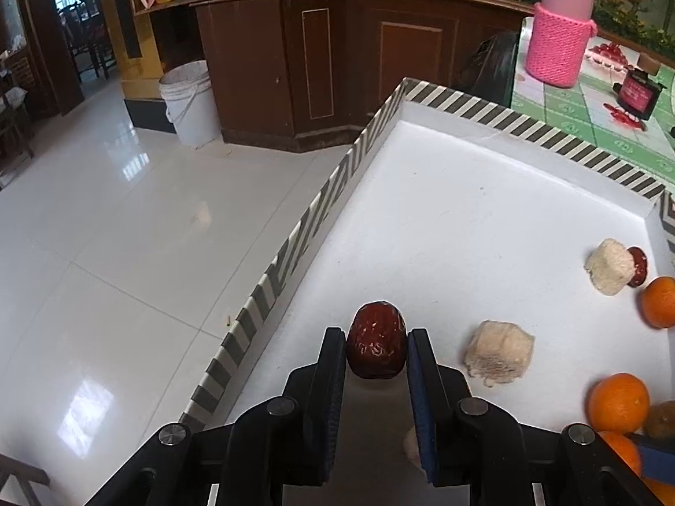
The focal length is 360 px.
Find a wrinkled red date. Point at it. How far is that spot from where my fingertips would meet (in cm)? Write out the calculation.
Where the fingertips would meet: at (373, 349), depth ~ 13.1 cm
Wrinkled red date: at (377, 355), depth ~ 11.2 cm
Ahead = object depth - fingertip depth = 11.2 - 13.1 = -1.9 cm
Right of the fingertips ~ 0.1 cm
Down from the fingertips ~ -0.3 cm
Distance = sqrt(ahead**2 + right**2 + down**2) = sqrt((-1.9)**2 + 0.1**2 + (-0.3)**2) = 1.9 cm
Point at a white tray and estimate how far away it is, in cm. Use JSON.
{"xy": [436, 202], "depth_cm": 20.8}
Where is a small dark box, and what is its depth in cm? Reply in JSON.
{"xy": [639, 93], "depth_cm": 34.9}
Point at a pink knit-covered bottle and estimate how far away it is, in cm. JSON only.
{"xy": [561, 32], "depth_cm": 33.1}
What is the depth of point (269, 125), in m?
1.44
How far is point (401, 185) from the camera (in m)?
0.21
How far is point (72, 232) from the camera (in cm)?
120.7
